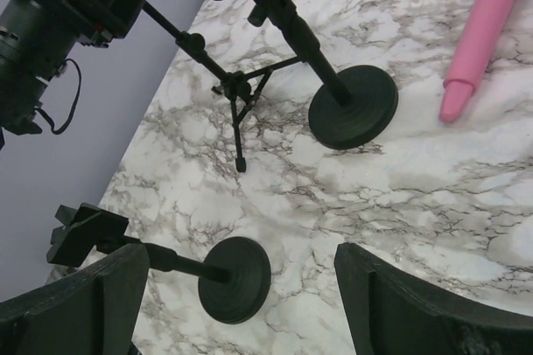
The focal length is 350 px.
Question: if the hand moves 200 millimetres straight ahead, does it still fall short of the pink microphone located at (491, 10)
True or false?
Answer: true

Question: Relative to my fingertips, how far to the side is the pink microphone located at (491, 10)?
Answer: 235 millimetres to the right

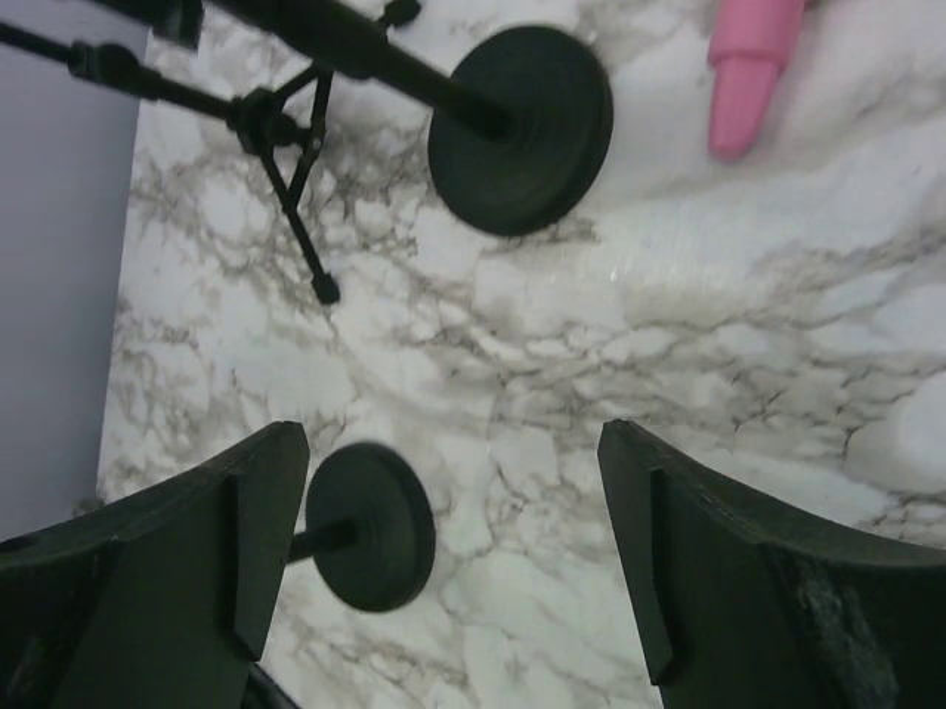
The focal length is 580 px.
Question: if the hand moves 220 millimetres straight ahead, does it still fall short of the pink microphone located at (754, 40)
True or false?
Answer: false

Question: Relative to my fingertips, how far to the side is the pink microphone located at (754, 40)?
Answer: 113 millimetres to the right

